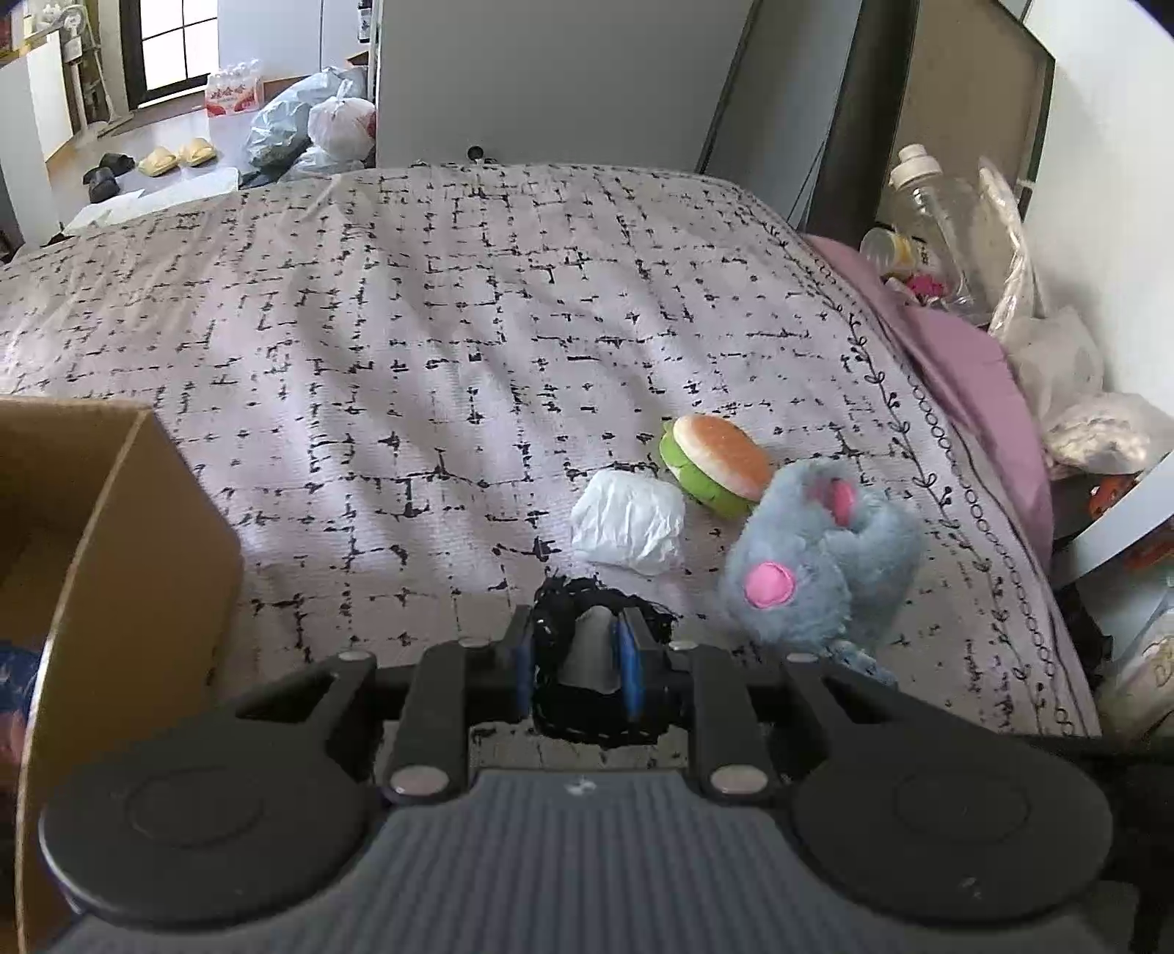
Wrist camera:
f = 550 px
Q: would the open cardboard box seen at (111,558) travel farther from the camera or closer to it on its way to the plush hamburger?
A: Farther.
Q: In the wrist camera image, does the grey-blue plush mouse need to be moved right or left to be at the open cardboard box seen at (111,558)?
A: Left.
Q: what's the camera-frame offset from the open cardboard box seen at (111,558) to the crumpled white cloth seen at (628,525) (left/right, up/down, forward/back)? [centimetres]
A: Right: 13.7 centimeters, then up: 0.4 centimeters, then forward: 11.3 centimeters.
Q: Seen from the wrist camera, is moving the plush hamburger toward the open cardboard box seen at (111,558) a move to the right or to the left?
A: Left.
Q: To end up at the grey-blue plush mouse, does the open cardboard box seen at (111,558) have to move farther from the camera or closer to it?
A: Farther.
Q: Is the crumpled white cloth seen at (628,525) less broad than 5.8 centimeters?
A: Yes.
